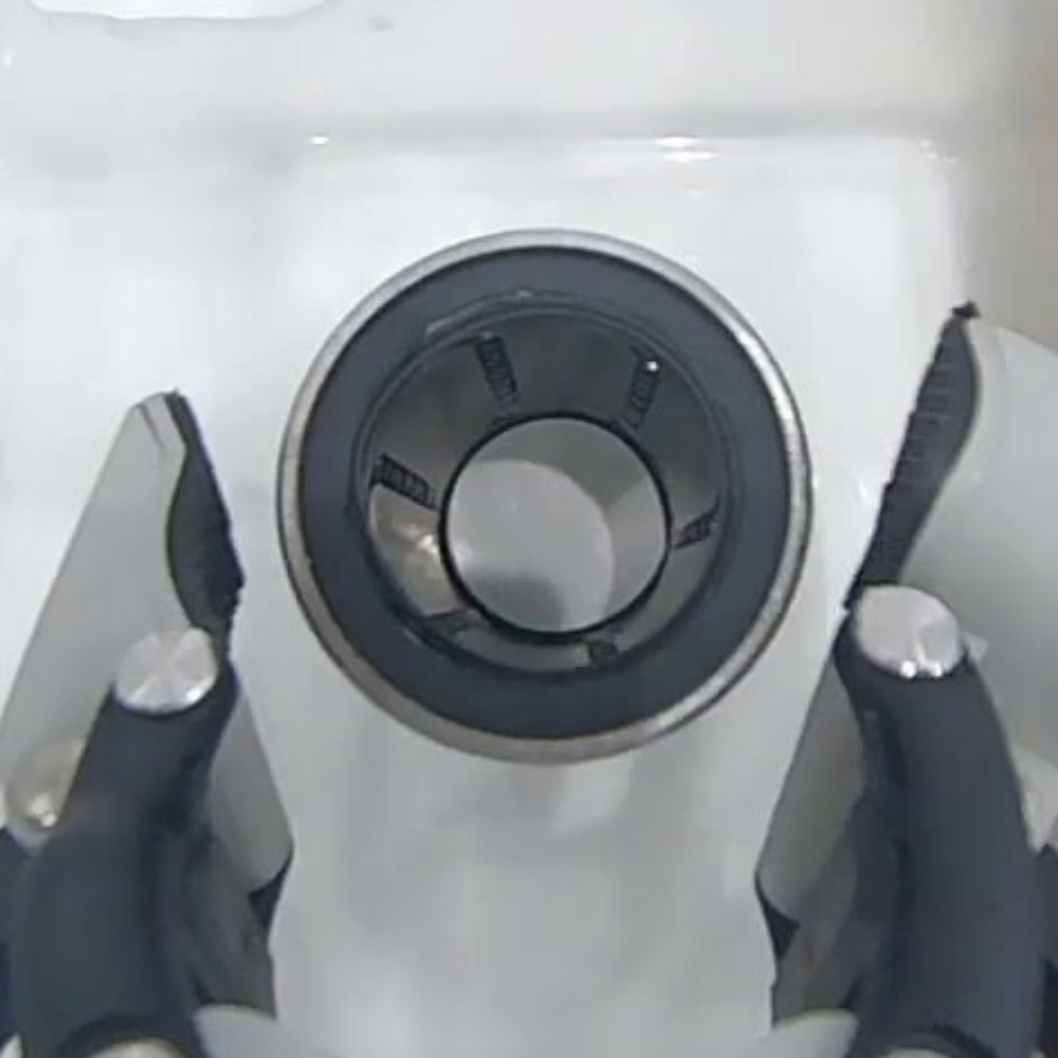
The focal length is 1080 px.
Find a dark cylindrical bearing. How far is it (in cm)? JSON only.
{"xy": [546, 470], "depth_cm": 17.4}
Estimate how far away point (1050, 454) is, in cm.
9.4
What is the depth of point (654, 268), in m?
0.11
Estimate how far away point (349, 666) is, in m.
0.10
